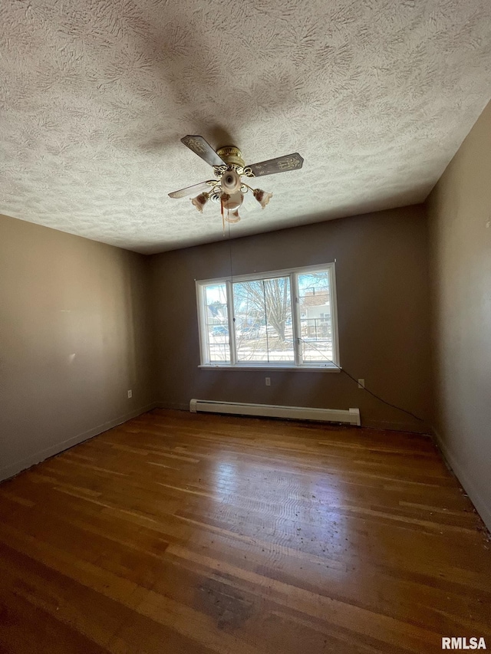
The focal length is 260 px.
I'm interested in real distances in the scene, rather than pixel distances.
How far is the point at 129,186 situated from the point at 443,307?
2.99 metres

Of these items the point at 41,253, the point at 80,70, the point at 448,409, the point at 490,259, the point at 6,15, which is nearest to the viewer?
the point at 6,15

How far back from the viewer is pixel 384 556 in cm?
147

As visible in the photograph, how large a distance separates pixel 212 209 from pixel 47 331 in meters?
2.29

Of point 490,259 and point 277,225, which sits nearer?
point 490,259

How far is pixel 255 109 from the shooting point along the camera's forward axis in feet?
4.64

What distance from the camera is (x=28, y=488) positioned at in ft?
7.48

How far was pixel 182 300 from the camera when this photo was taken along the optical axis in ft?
13.5

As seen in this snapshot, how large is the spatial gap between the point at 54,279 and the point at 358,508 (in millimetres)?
3719

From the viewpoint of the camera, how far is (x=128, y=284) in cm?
398

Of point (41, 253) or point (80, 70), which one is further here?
point (41, 253)

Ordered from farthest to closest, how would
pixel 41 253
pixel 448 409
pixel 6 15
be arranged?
pixel 41 253, pixel 448 409, pixel 6 15

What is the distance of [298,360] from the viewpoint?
3477mm

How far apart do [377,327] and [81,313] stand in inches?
145

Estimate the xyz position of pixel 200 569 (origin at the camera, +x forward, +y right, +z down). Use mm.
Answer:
(1452, -253, 1369)

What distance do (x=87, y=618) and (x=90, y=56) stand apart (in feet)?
8.37

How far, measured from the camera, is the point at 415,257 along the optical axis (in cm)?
290

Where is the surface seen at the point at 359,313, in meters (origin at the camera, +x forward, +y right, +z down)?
(3.16, 1.40, -0.16)

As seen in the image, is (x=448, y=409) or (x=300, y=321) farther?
(x=300, y=321)

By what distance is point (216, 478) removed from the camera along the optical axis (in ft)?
7.52

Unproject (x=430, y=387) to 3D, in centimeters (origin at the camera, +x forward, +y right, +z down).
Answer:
(288, 208, 68)

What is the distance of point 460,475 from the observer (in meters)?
2.03

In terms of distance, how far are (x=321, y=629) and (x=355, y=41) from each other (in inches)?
100.0
